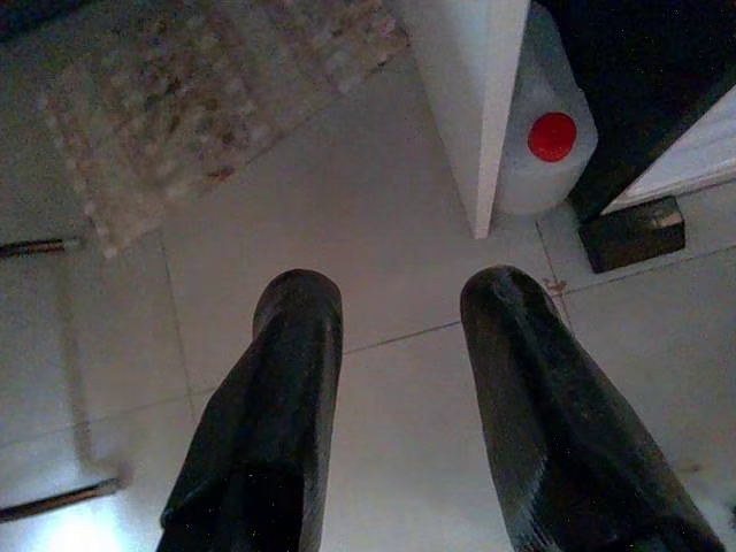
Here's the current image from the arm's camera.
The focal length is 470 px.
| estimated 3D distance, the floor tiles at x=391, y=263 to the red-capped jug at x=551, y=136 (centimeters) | 31 |
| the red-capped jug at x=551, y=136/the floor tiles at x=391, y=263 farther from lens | floor tiles |
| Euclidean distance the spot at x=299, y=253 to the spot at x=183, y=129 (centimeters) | 30 |
